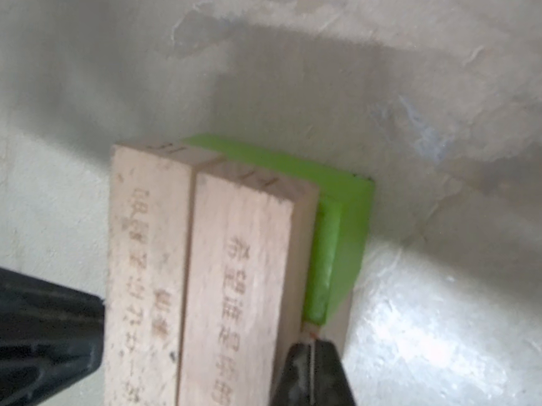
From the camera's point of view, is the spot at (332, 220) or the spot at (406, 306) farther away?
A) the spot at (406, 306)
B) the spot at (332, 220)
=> A
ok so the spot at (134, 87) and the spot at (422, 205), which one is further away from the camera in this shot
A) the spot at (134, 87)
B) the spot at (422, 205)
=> A
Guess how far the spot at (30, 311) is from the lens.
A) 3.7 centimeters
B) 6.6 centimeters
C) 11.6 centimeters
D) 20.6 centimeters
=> C
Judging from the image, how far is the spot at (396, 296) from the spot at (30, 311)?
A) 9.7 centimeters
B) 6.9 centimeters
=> A
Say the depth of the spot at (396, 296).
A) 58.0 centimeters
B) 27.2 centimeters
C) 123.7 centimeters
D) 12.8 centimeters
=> D
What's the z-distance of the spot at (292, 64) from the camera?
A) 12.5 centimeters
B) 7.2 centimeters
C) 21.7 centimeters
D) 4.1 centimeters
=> A
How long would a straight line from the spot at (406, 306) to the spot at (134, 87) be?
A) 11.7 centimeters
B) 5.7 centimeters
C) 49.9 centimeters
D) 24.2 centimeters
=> A
